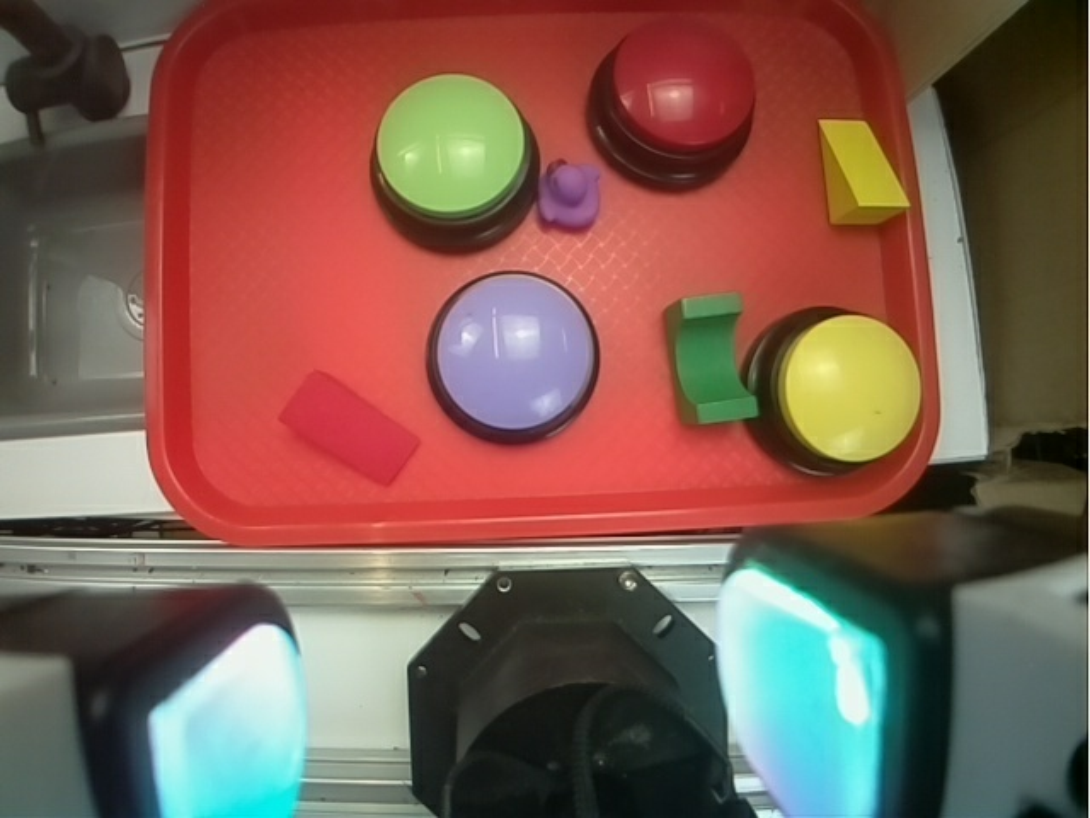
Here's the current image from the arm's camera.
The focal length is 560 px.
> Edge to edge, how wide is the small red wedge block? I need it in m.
Width-wise, the small red wedge block comes in at 0.032m.
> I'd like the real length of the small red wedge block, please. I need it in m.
Physically, the small red wedge block is about 0.063m in length.
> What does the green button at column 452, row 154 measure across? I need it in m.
A grasp on the green button at column 452, row 154 requires a jaw opening of about 0.072m.
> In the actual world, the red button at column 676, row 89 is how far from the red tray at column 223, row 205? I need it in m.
The distance from the red button at column 676, row 89 to the red tray is 0.236m.
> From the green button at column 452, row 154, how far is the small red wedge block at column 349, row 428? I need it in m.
The direct distance between the green button at column 452, row 154 and the small red wedge block works out to 0.137m.
